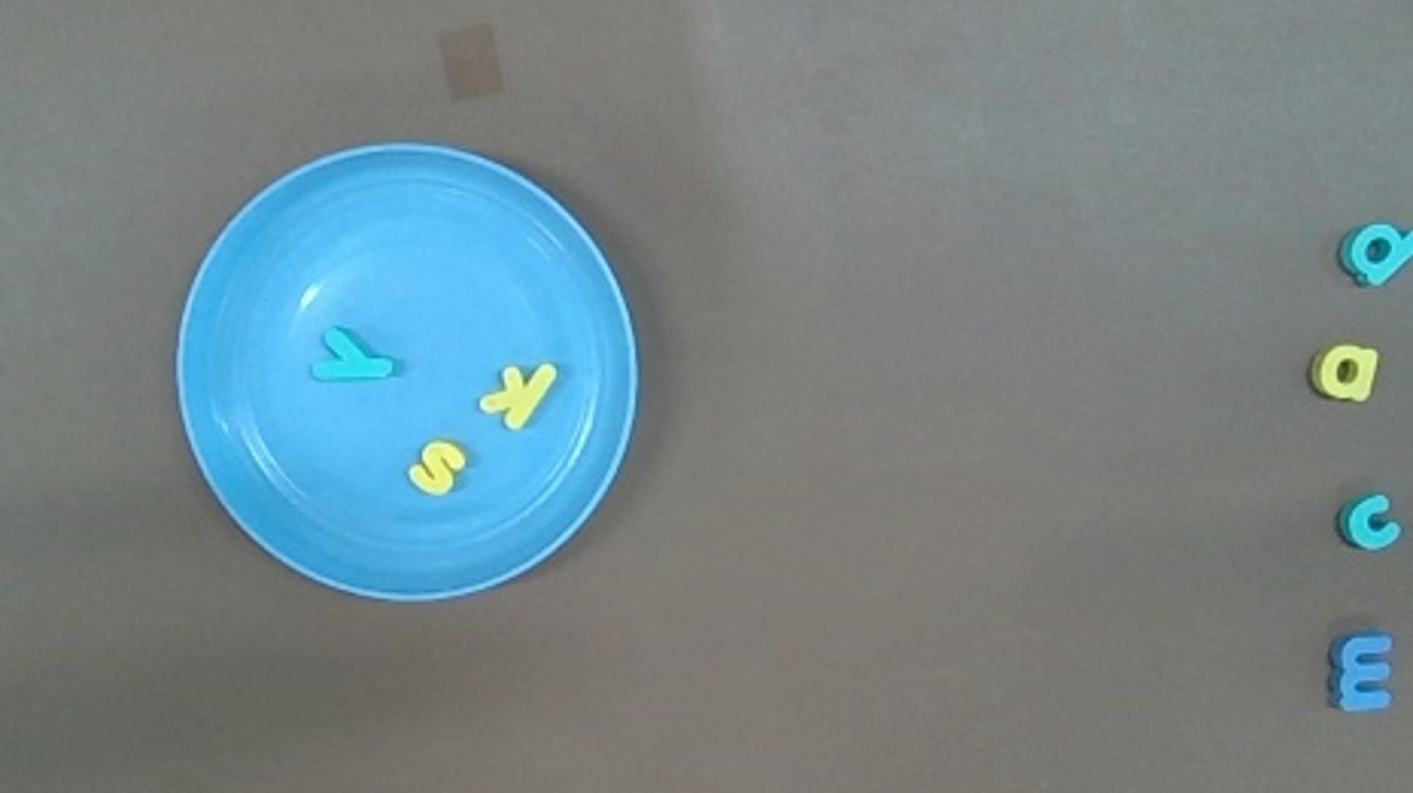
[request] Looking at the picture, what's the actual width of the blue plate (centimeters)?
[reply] 19.9 cm
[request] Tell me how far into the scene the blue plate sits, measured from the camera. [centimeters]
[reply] 52.7 cm
